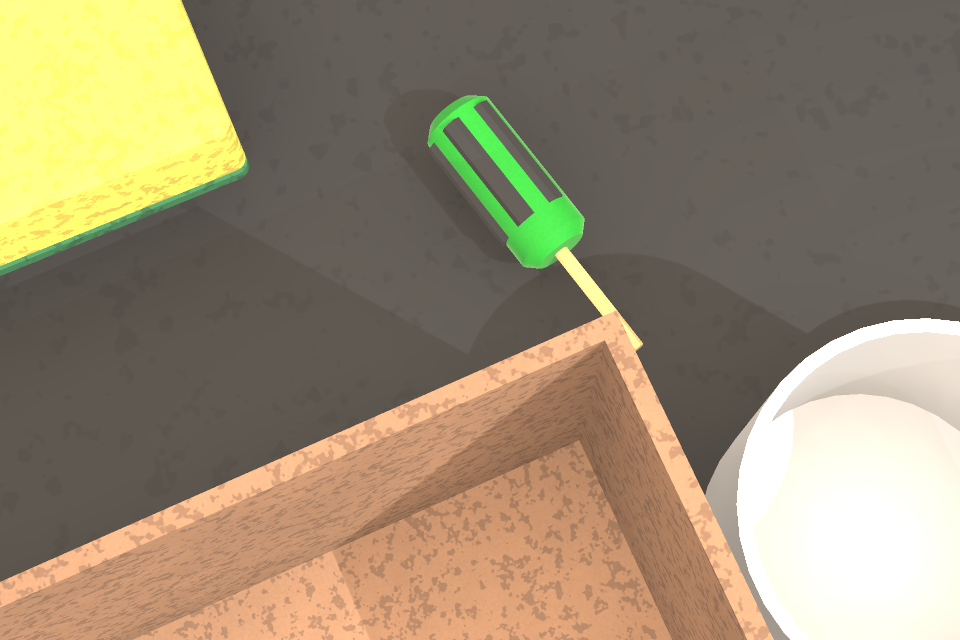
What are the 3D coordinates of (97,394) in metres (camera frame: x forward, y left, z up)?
(0.446, 0.099, -0.019)

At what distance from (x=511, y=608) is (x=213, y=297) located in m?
0.112

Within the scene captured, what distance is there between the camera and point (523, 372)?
32.4 cm

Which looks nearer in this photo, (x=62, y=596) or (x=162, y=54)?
(x=62, y=596)

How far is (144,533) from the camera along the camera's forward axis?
0.318m

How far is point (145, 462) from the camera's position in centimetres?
44.2

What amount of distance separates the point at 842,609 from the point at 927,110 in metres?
0.135

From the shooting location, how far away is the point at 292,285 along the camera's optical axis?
45.2 centimetres

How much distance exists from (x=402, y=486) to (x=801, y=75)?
166mm

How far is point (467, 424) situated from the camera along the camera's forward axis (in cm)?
34.7

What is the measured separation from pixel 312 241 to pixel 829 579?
0.520 ft

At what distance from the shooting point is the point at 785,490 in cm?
43.4

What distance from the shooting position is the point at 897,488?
1.423 ft

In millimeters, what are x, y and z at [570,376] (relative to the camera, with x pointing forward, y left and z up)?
(346, -18, -11)

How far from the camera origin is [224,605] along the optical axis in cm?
43.1

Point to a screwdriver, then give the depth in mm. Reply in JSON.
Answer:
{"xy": [512, 190], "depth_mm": 435}

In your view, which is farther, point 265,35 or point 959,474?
point 265,35

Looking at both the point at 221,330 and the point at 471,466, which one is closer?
the point at 471,466
